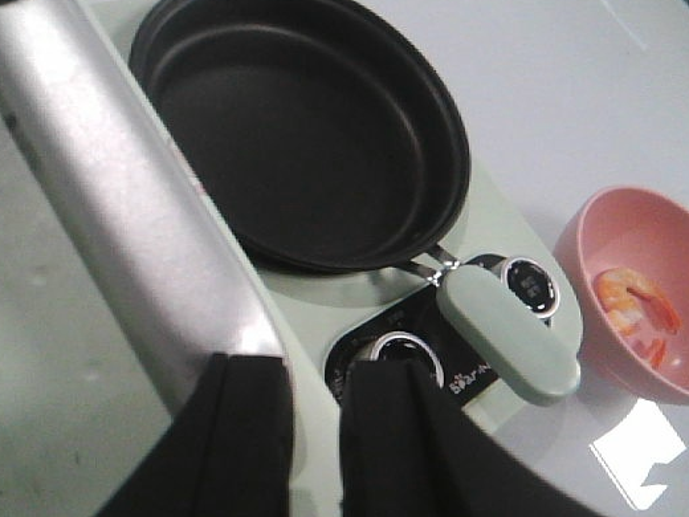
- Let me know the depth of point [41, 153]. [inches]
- 5.2 inches
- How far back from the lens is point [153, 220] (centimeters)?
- 12.8 centimeters
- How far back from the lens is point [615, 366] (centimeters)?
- 34.4 centimeters
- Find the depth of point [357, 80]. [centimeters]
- 34.9 centimeters
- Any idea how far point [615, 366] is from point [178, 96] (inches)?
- 10.1 inches
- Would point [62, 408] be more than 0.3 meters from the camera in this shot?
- no
